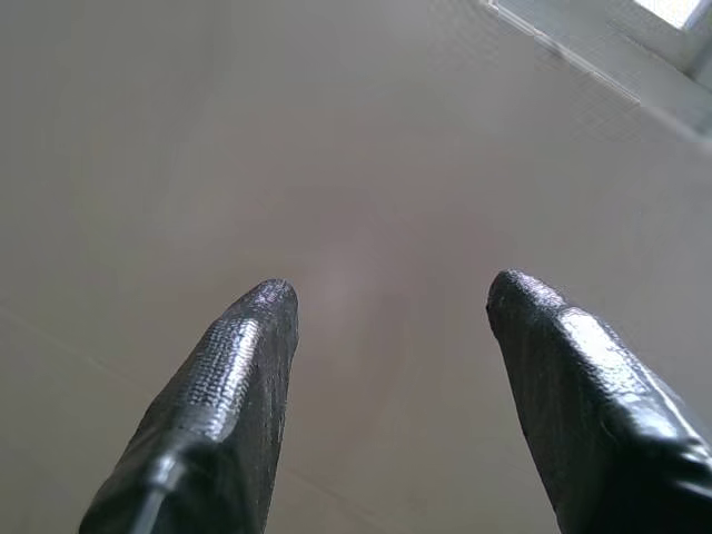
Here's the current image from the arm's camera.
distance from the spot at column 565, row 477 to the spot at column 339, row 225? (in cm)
Best guess: 14cm.
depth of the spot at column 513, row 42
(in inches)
Somewhere near 6in.
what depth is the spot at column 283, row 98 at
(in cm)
18cm or so.
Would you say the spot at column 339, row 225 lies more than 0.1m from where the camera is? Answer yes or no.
Yes.
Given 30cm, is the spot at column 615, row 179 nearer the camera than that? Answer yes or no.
Yes.
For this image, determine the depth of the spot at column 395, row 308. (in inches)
Its depth is about 7in.
